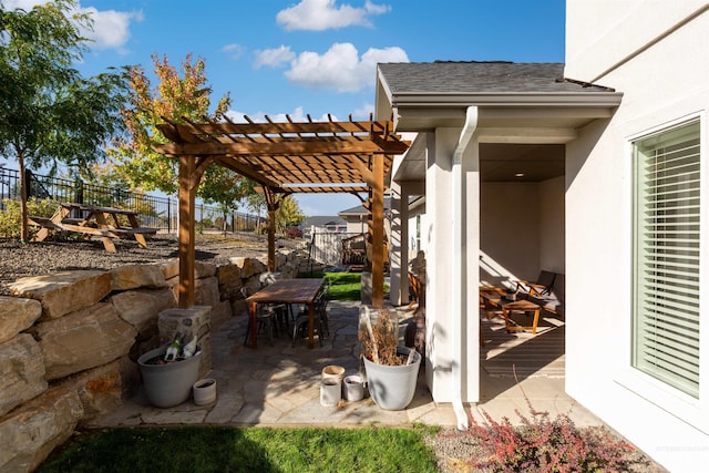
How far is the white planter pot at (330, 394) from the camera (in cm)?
344.3
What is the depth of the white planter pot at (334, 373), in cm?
368.9
